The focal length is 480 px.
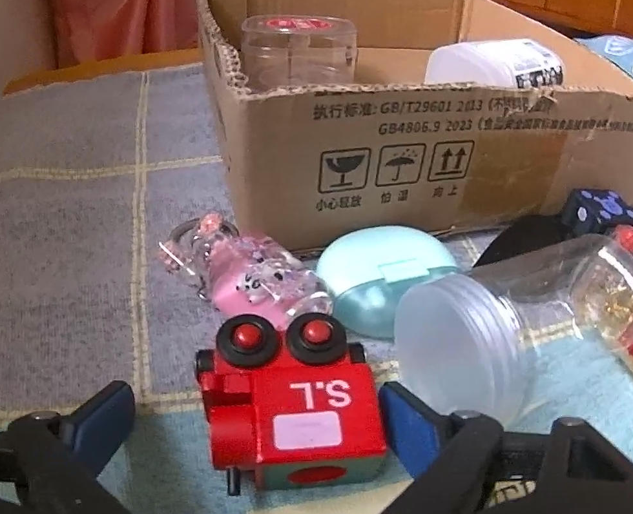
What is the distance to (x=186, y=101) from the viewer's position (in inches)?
12.33

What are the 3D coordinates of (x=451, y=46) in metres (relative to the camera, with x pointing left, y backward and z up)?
(-0.068, -0.215, 0.103)

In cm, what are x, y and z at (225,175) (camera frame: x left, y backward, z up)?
(4.8, -24.8, 4.3)

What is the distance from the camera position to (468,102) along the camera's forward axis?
0.174 metres

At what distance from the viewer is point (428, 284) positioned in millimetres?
139

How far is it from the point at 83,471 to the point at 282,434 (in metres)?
0.057

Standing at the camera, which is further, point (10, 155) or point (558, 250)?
point (10, 155)

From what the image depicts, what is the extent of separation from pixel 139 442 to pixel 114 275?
0.258 ft

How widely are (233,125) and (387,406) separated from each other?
0.109 metres

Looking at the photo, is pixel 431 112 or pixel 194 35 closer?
pixel 431 112

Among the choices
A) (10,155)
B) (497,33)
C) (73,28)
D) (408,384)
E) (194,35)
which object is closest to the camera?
(408,384)

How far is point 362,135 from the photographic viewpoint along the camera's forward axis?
0.172 meters

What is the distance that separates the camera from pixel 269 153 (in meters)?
0.165

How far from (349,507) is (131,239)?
0.147 m

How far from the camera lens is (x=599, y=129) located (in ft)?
0.671

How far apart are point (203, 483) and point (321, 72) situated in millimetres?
240

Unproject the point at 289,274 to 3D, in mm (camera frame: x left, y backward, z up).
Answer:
(9, -165, -6)

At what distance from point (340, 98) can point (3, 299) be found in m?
0.157

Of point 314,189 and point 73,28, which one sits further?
point 73,28

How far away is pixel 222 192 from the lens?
238 mm

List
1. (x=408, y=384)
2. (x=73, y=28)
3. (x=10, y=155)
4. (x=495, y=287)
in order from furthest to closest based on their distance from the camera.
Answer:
1. (x=73, y=28)
2. (x=10, y=155)
3. (x=408, y=384)
4. (x=495, y=287)

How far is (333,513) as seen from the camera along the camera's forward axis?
0.427 feet

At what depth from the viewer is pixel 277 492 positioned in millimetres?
133
